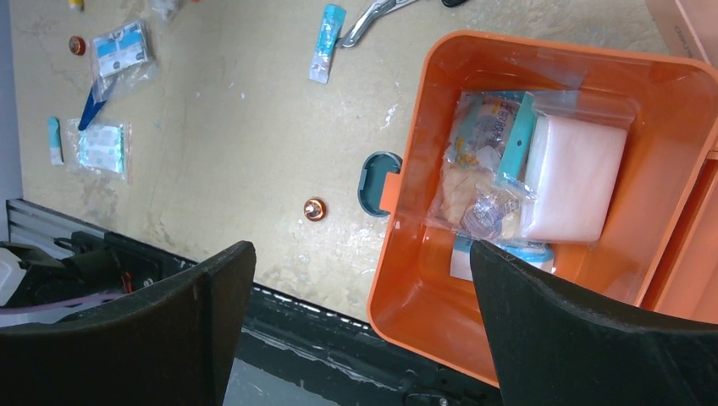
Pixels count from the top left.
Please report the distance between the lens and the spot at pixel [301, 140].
16.4 inches
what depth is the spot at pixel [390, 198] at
9.9 inches
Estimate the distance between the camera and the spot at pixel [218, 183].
18.6 inches
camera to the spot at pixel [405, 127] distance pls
14.5 inches
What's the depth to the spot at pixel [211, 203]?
19.0 inches
